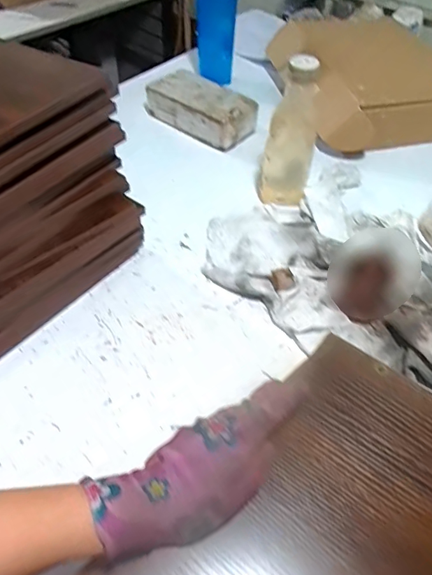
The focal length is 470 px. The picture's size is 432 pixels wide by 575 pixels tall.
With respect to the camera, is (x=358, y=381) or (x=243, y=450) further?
(x=358, y=381)

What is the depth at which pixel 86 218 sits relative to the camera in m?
0.576

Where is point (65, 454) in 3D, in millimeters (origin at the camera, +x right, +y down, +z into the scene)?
(-158, 175, 488)

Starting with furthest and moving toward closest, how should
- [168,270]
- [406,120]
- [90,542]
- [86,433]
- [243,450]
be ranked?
[406,120], [168,270], [86,433], [243,450], [90,542]

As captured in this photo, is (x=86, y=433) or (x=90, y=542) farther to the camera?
(x=86, y=433)

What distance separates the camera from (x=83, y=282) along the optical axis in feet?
2.015

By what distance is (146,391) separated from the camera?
0.537 meters

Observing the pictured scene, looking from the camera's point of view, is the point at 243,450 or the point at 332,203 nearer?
the point at 243,450

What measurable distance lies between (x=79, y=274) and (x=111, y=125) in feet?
0.620

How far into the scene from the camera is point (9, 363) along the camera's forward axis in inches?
22.09

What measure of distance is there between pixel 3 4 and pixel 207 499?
168.5 cm

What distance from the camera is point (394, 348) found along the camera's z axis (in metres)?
0.572

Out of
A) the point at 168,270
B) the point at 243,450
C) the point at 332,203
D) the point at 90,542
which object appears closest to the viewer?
the point at 90,542

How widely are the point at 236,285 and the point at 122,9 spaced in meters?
1.304

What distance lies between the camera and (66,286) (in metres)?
0.586

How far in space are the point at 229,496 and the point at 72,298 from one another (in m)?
0.365

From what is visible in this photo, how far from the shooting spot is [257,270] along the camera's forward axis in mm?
622

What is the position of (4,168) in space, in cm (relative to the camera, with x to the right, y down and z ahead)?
(-19.9, -11.2, 44.0)

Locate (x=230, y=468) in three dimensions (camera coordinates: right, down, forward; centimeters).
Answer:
(1.1, 13.4, 34.4)

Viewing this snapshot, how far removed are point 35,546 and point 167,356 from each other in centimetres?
29.3

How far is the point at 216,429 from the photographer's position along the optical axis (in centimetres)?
37.0

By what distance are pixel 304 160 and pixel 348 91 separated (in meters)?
0.206

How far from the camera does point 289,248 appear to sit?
0.650m
